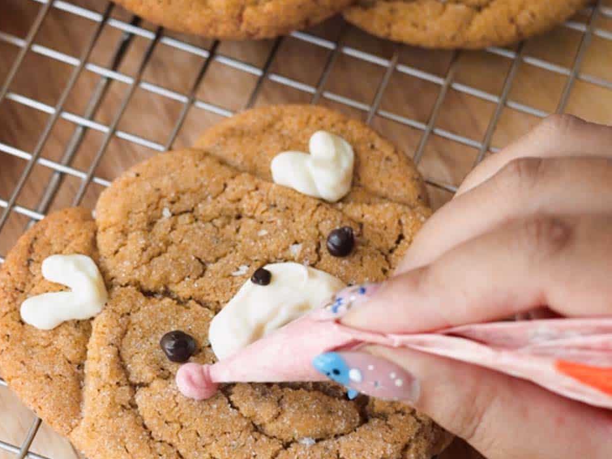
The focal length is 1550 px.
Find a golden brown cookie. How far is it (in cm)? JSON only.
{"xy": [181, 288], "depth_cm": 34.1}
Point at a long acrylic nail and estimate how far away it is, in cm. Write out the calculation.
Position in the image: (368, 376)
Opposite edges: (314, 359), (418, 391)
Apparent span = sqrt((418 - 314)^2 + (391 - 359)^2) = 109 px
Actual span: about 2.0 cm
Distance = focal length * actual span / apparent span = 1550 * 2.0 / 109 = 28.4 cm
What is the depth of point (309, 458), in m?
0.325
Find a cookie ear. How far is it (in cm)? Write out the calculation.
Position in the image: (295, 134)
Opposite edges: (205, 130), (421, 177)
Apparent span = sqrt((421 - 205)^2 + (177 - 130)^2) = 221 px
Actual span: about 5.1 cm
Distance = focal length * actual span / apparent span = 1550 * 5.1 / 221 = 35.8 cm
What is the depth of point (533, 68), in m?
0.390
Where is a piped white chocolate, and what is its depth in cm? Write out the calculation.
Position in the image: (270, 305)
Opposite edges: (210, 339), (331, 274)
Apparent span = sqrt((331 - 210)^2 + (339 - 274)^2) = 137 px
Actual span: about 2.9 cm
Distance = focal length * actual span / apparent span = 1550 * 2.9 / 137 = 32.8 cm
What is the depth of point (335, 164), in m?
0.348
